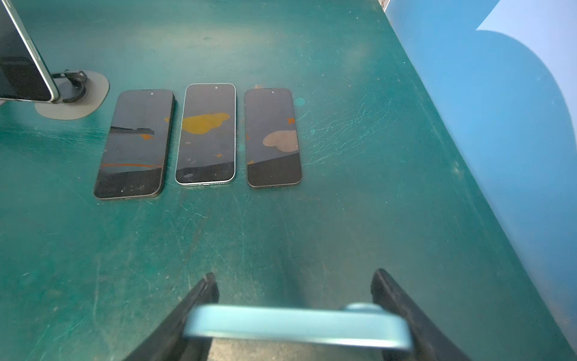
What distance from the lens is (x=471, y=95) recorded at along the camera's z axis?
324mm

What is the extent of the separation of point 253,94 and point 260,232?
0.635 feet

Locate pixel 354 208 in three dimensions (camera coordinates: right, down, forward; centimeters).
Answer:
(8.4, 3.2, 25.8)

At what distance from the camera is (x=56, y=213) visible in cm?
22.4

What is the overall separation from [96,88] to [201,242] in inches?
10.46

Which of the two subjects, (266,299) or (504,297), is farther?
(504,297)

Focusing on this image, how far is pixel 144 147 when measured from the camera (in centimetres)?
25.5

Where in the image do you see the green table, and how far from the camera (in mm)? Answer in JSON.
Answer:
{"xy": [359, 203], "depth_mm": 261}

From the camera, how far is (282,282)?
22.2 cm

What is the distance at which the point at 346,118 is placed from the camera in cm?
30.8

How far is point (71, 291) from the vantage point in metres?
0.202

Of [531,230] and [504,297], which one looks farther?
[531,230]

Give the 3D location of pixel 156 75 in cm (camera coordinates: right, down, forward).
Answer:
(-20.3, -15.1, 30.3)

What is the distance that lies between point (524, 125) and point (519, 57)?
0.086m

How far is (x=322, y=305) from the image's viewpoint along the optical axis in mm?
218

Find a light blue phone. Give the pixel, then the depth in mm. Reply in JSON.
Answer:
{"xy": [296, 326], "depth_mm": 60}

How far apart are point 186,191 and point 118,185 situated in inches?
2.94

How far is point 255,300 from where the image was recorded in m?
0.214

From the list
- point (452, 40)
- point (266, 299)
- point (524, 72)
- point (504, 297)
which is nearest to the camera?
point (266, 299)
